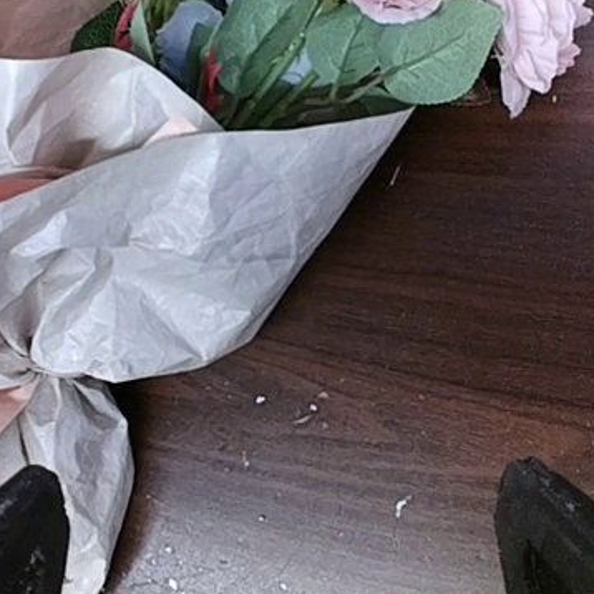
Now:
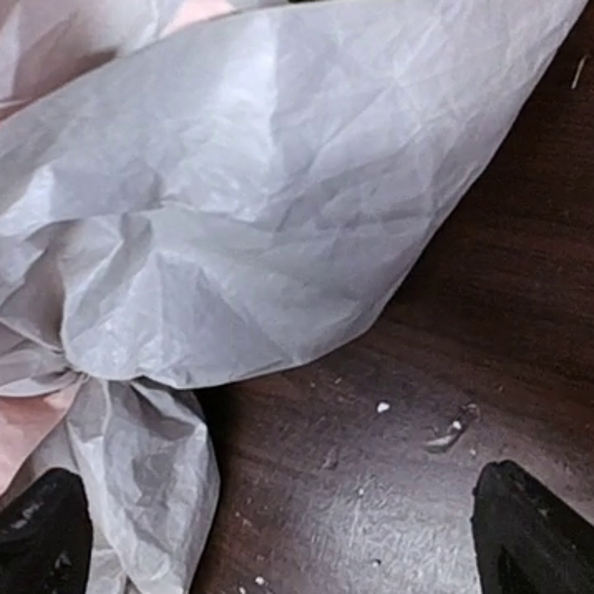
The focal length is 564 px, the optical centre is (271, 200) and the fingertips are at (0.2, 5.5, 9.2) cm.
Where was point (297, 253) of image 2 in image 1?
[213, 277]
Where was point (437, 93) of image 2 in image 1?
[302, 184]
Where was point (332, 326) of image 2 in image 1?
[230, 331]
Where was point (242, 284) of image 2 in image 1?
[172, 301]
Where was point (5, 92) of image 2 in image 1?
[28, 159]
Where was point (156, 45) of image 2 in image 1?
[149, 146]
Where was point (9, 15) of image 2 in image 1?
[37, 109]
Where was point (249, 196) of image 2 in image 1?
[189, 239]
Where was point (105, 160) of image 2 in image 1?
[100, 211]
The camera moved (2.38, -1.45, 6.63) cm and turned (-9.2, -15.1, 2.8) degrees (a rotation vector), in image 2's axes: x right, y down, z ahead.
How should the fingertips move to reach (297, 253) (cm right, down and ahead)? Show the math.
In image 1: (213, 277)
Lens distortion: small
Without the rotation = (213, 277) rotated by (9.2, 15.1, -2.8) degrees = (364, 185)
Disparity in y = 185 - 253 = -68 px
Pixels from centre = 185 - 200 = -15 px
Depth = (focal length · move down - pixels from centre · move ahead) / disparity = (564 · (-1.45) - (-15) · 6.63) / (-68) = (-817.8 - (-99.45)) / (-68) = -718.35 / (-68) = 10.6 cm
Right of the camera = (x - centre x) · depth / focal length = (297 - 271) · 10.6 / 564 = 0.5 cm
Down from the camera = (y - centre y) · depth / focal length = (253 - 200) · 10.6 / 564 = 1.0 cm
Offset = (right, down, depth) - fingertips = (0.5, 1.0, 10.6) - (0.2, 5.5, 9.2) = (0.3, -4.5, 1.4) cm
Between the fingers? no
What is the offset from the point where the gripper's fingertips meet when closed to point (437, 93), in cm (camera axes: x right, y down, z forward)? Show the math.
In image 1: (302, 184)
Lens distortion: too large to triangulate
Depth ≈ 9.1 cm
Right of the camera = (x - centre x) · depth / focal length = (437 - 271) · 9.1 / 564 = 2.7 cm
Down from the camera = (y - centre y) · depth / focal length = (93 - 200) · 9.1 / 564 = -1.7 cm
Offset = (right, down, depth) - fingertips = (2.7, -1.7, 9.1) - (0.2, 5.5, 9.2) = (2.5, -7.2, -0.1) cm
Between the fingers? no
